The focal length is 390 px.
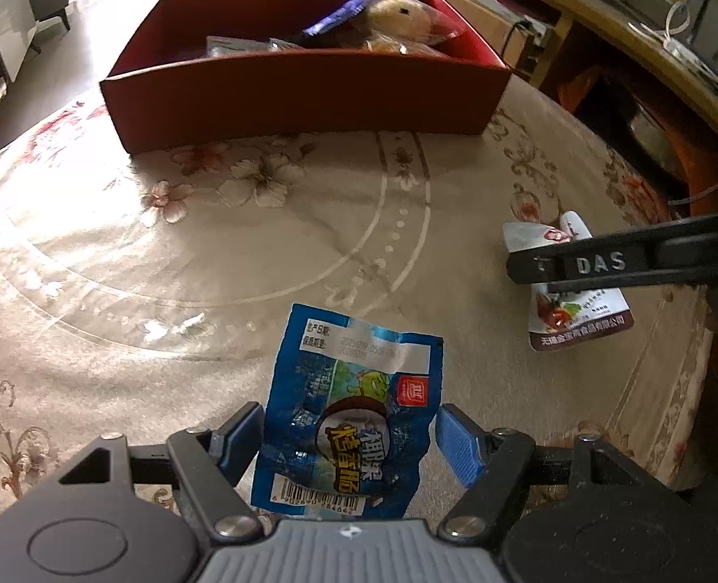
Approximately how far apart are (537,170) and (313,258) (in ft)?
0.656

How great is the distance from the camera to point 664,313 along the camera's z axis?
0.240m

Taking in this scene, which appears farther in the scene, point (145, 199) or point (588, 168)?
point (588, 168)

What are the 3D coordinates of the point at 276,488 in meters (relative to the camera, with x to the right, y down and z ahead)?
(-0.030, 0.071, 0.125)

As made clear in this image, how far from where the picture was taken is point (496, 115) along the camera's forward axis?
309 millimetres

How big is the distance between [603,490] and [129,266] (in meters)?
0.233

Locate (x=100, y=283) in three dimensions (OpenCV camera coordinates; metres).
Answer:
(-0.147, -0.007, 0.187)

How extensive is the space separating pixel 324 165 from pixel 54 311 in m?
0.194

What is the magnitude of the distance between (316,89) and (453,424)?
0.705 ft

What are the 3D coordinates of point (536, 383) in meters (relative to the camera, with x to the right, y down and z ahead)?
(0.099, 0.050, 0.196)

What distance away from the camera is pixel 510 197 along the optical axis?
261 mm

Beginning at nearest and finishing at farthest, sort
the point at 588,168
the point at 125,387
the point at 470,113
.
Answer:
1. the point at 125,387
2. the point at 470,113
3. the point at 588,168

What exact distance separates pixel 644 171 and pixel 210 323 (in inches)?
21.64

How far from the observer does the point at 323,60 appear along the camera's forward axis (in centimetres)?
20.9

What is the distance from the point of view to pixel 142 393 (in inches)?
6.45

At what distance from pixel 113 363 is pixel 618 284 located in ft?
0.788

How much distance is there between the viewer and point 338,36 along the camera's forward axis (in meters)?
0.282

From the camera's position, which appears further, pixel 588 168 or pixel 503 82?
pixel 588 168

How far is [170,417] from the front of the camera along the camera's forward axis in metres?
0.161

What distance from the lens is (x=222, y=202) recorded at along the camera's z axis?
0.224 metres

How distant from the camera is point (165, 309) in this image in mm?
186

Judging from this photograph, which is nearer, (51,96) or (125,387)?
(125,387)

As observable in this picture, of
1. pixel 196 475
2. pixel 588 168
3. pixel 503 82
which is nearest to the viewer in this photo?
pixel 196 475
